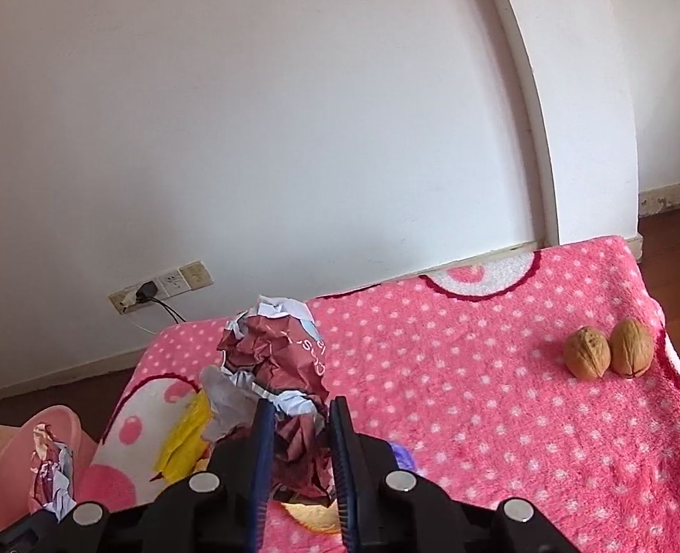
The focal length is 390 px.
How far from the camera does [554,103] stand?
2.230 feet

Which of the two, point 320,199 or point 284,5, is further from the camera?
point 320,199

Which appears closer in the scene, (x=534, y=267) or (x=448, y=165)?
(x=534, y=267)

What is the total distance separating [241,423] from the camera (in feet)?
0.403

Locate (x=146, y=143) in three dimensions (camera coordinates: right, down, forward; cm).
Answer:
(-50.0, -36.5, 88.2)

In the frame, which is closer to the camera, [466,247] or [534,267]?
[534,267]

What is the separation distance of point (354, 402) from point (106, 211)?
105.5cm

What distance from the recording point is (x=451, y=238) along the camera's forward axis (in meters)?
1.018

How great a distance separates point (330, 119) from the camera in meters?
0.854

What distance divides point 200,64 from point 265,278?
2.062 feet

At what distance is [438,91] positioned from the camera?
0.799 metres

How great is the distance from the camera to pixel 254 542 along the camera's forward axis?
60 mm

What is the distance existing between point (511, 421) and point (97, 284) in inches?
52.49

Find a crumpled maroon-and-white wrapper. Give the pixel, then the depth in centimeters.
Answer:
(282, 359), 12.6 centimeters

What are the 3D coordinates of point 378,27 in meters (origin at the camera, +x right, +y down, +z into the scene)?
(0.097, -0.555, 0.722)

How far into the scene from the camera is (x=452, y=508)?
0.064 m

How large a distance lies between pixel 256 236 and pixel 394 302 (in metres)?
0.766

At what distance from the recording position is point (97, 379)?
4.623ft
